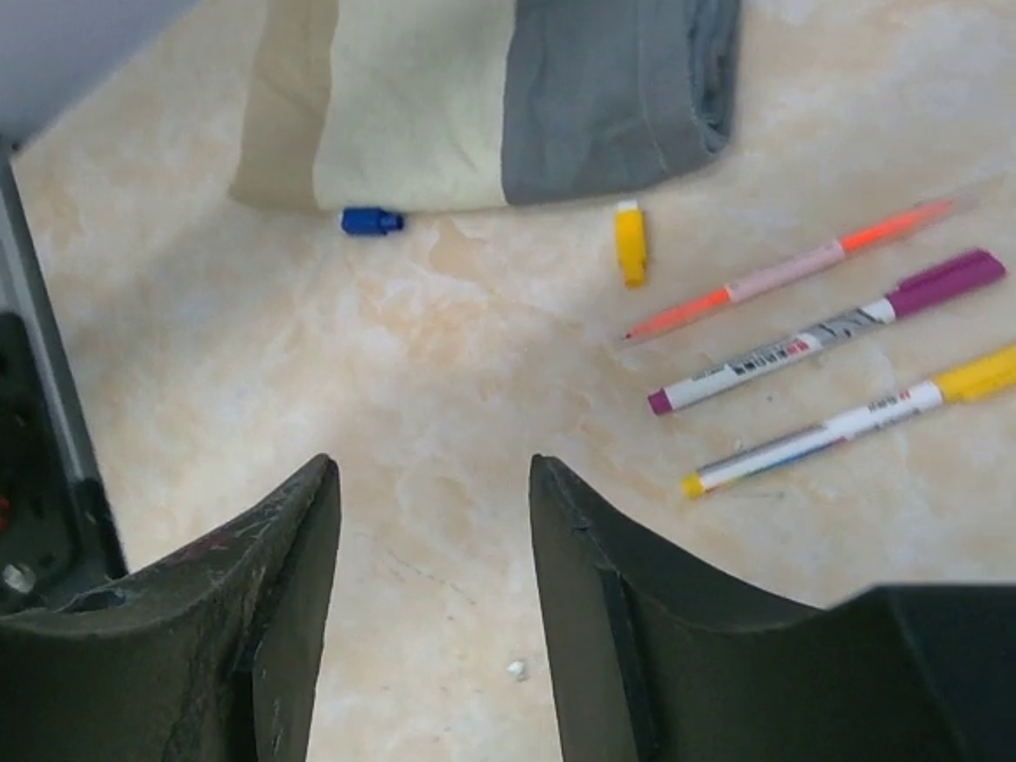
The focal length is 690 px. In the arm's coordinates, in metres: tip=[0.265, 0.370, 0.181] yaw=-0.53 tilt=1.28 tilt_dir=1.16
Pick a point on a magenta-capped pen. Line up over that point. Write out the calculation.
Magenta-capped pen: pixel (974, 269)
Spot straight below the gripper: (576, 556)
Error right in the image ~ 0.163 m
Error up in the image ~ 0.098 m
Image right, in the arm's axes = (cos(yaw), sin(yaw)) = (cos(-0.53), sin(-0.53)) = (0.863, -0.506)
Image up, in the arm's axes = (-sin(yaw), cos(yaw)) = (0.506, 0.863)
Move = error right * image right + error up * image up = 0.163 * (0.863, -0.506) + 0.098 * (0.506, 0.863) = (0.190, 0.002) m
Goal = tip + move = (0.265, 0.370) + (0.190, 0.002) = (0.455, 0.372) m
Distance to move = sqrt(0.190**2 + 0.002**2) = 0.190 m
Lined up already (within 0.02 m)? 0.190 >= 0.02, so no
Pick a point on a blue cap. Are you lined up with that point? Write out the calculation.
Blue cap: pixel (358, 222)
Spot straight below the gripper: (576, 556)
Error right in the image ~ -0.103 m
Error up in the image ~ 0.177 m
Image right, in the arm's axes = (cos(yaw), sin(yaw)) = (cos(-0.53), sin(-0.53)) = (0.863, -0.506)
Image up, in the arm's axes = (-sin(yaw), cos(yaw)) = (0.506, 0.863)
Move = error right * image right + error up * image up = -0.103 * (0.863, -0.506) + 0.177 * (0.506, 0.863) = (0.001, 0.205) m
Goal = tip + move = (0.265, 0.370) + (0.001, 0.205) = (0.266, 0.575) m
Distance to move = sqrt(0.001**2 + 0.205**2) = 0.205 m
Lined up (within 0.02 m)? 0.205 >= 0.02, so no
